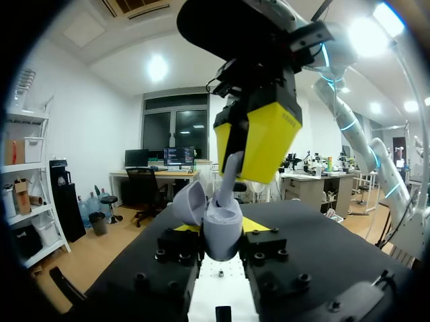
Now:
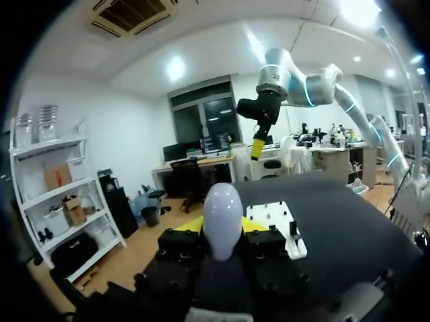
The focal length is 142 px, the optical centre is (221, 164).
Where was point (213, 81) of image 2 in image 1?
[192, 90]
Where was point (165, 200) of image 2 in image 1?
[118, 208]
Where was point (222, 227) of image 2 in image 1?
moved
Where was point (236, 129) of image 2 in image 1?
[204, 144]
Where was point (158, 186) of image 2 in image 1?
[113, 191]
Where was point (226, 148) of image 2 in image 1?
[189, 163]
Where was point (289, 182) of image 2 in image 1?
[259, 212]
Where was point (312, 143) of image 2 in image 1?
[284, 168]
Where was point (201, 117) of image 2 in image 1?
[170, 126]
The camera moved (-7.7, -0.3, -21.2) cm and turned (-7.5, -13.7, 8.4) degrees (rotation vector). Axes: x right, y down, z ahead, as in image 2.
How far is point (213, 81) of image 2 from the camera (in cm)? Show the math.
Match in image 1: (192, 90)
Lens distortion: too large to triangulate
Depth ≈ 288.0 cm
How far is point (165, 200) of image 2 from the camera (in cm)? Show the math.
Match in image 1: (118, 208)
Lens distortion: too large to triangulate
Depth ≈ 290.9 cm
